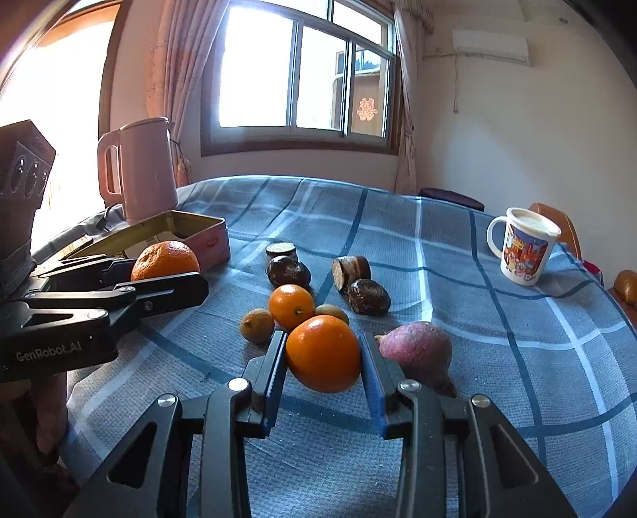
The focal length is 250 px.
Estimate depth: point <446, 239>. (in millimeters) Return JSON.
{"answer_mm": 368}
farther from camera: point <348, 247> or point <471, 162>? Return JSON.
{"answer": "point <471, 162>"}
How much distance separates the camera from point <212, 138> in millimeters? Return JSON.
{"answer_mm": 1056}
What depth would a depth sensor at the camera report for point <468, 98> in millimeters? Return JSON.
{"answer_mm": 1572}
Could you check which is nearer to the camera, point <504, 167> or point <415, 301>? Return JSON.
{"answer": "point <415, 301>"}
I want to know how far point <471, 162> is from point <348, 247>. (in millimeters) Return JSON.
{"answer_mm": 2319}
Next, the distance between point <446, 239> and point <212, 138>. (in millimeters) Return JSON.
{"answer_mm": 1232}
